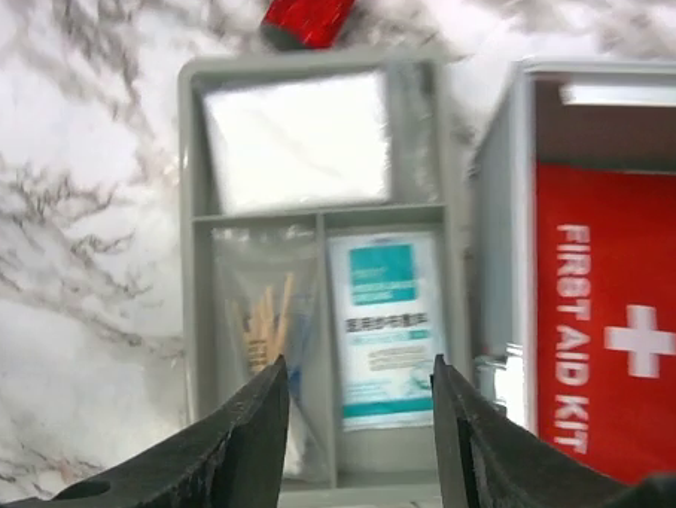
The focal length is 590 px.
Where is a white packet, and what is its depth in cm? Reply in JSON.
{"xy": [384, 276], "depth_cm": 32.8}
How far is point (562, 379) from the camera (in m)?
0.291
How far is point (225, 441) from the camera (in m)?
0.095
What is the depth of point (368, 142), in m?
0.313
